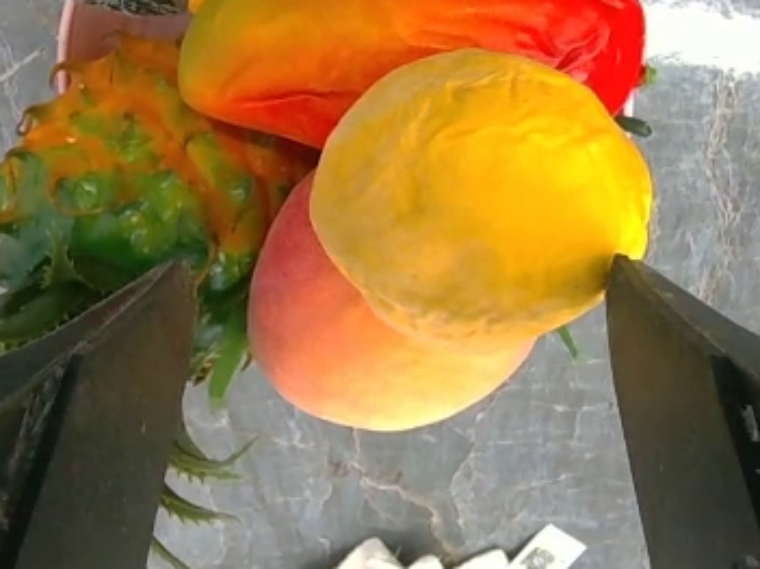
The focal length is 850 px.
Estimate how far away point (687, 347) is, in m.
0.105
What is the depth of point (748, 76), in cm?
30.4
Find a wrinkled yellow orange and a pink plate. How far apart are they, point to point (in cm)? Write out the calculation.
Wrinkled yellow orange: pixel (479, 195), depth ≈ 14.1 cm
Pink plate: pixel (85, 27), depth ≈ 29.0 cm
Gap in the image plane ≈ 13.4 cm
Depth gap = 29.0 − 14.1 = 14.9 cm
Total distance = √(gap in the image plane² + depth gap²) = √(13.4² + 14.9²) = 20.0 cm
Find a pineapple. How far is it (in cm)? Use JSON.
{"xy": [120, 184], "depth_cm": 22.1}
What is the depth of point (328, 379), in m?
0.206
